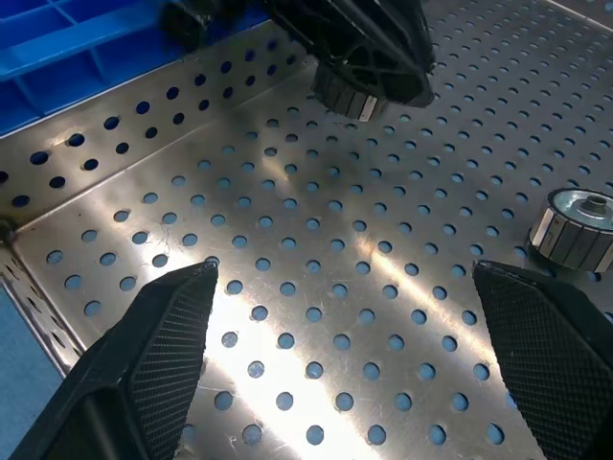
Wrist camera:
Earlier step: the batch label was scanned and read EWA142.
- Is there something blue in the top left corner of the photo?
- Yes, there is.
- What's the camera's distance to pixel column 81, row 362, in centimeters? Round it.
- The camera depth at pixel column 81, row 362 is 6 cm.
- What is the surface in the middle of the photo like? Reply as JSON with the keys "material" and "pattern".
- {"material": "metal", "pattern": "round holes"}
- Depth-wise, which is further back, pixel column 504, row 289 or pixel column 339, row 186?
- Of pixel column 504, row 289 and pixel column 339, row 186, the more distant from the viewpoint is pixel column 339, row 186.
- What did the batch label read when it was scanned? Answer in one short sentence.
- The batch label read EWA142.
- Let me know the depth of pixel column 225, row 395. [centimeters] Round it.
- In this image, the depth of pixel column 225, row 395 is roughly 14 cm.
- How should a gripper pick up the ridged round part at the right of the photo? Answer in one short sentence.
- Grip it firmly by its ridged sides and lift it straight up.
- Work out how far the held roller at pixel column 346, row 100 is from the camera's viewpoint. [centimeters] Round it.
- In this image, the depth of the held roller at pixel column 346, row 100 is roughly 17 cm.
